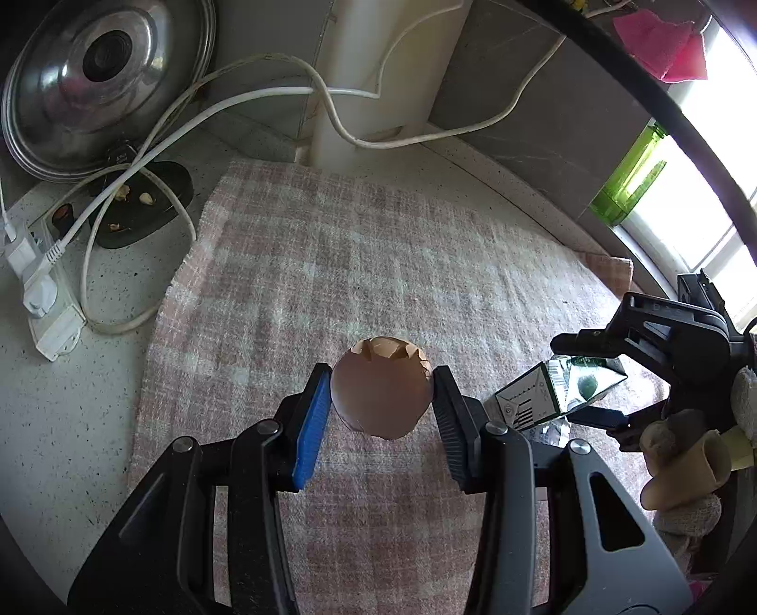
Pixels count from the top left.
Comparing the dark dish at column 141, row 203 and the broken brown eggshell at column 382, row 386, the smaller distance from the camera belongs to the broken brown eggshell.
The estimated width of the broken brown eggshell at column 382, row 386 is 41 mm.
From the lens, the pink checked cloth at column 359, row 255 is about 258 mm away.
